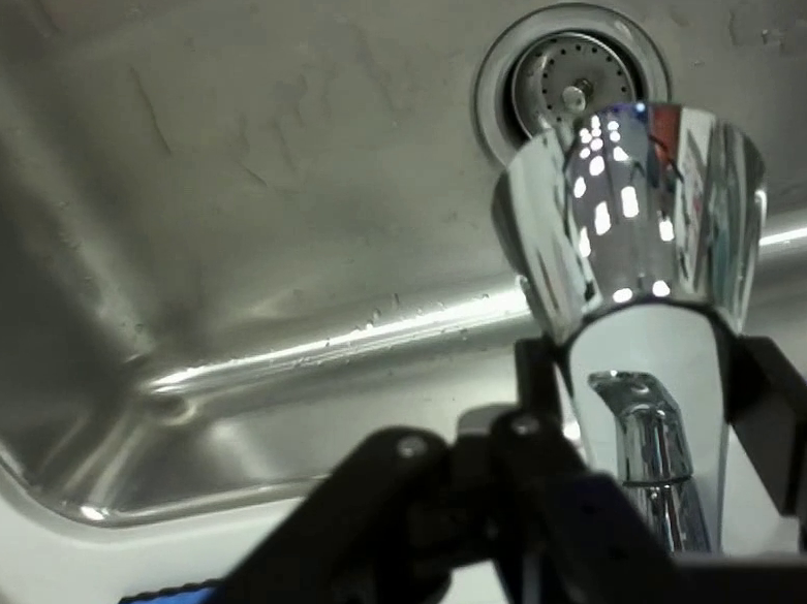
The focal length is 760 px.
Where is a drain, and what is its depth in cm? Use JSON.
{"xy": [573, 62], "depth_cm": 43.8}
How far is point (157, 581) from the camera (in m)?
0.461
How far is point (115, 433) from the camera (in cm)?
51.2
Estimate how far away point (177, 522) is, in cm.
43.9
